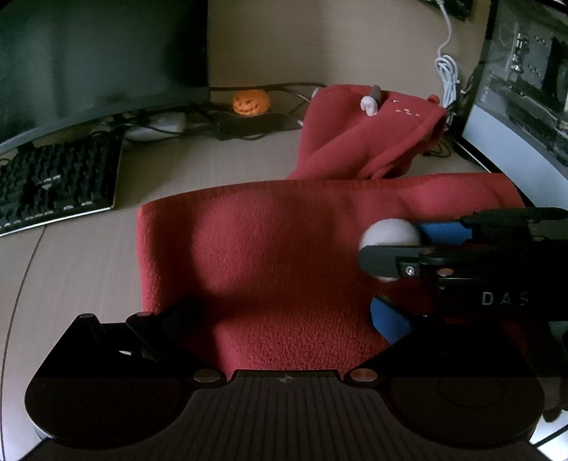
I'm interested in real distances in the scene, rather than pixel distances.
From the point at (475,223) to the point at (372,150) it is 13.0 cm.
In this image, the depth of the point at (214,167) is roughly 32.9 cm.
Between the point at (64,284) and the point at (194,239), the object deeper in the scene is the point at (64,284).
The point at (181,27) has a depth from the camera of 21.1 cm.
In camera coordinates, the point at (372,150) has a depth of 25.0 cm.
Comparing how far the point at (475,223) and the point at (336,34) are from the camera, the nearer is the point at (475,223).
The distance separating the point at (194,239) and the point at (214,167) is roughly 19.9 cm.
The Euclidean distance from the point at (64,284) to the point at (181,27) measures 29.6 cm.
